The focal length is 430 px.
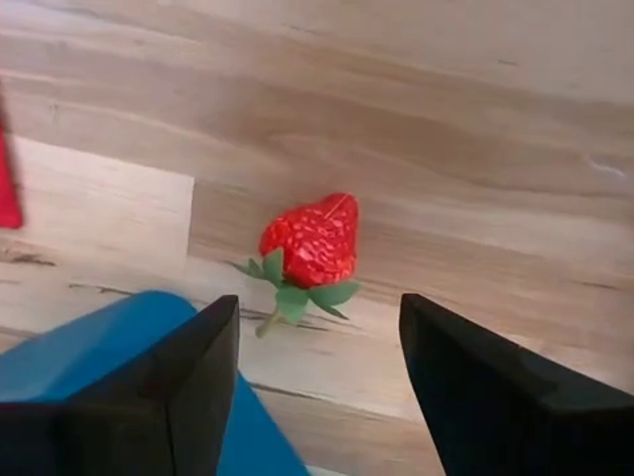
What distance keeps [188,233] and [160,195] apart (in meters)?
0.02

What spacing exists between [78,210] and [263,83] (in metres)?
0.09

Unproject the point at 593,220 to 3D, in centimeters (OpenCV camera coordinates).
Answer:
(9.1, -0.6, 14.8)

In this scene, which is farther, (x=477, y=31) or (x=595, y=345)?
(x=595, y=345)

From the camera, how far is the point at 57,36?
0.427ft

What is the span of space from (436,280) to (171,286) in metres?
0.10

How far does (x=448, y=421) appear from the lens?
8.2cm

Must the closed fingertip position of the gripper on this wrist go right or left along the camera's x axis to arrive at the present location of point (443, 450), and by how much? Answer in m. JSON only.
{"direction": "right", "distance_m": 0.023}

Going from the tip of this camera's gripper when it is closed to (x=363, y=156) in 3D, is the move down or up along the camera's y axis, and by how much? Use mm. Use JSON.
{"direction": "up", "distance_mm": 45}

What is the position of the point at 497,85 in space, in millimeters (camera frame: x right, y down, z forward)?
(54, -46, 132)

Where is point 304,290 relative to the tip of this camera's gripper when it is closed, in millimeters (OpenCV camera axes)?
(-6, -2, 25)

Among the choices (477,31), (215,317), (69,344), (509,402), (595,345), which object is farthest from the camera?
(595,345)

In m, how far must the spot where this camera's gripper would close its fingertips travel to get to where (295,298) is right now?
0.03

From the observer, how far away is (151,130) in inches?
5.57

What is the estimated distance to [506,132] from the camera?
0.14 m

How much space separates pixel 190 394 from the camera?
0.219ft

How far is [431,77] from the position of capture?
0.431 ft

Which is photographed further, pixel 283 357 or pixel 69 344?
pixel 283 357

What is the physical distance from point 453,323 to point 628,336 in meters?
0.12

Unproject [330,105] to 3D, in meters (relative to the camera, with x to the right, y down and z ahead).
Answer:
(0.004, -0.042, 0.136)

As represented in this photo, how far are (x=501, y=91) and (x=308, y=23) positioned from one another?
0.06 m

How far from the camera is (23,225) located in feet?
0.53

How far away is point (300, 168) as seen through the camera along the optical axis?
145mm

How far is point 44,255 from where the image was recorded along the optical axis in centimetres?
16.5

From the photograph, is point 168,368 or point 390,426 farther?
point 390,426

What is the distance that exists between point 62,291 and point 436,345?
0.16 meters

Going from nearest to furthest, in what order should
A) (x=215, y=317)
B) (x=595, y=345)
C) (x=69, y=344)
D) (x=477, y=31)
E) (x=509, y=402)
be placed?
1. (x=509, y=402)
2. (x=215, y=317)
3. (x=477, y=31)
4. (x=69, y=344)
5. (x=595, y=345)
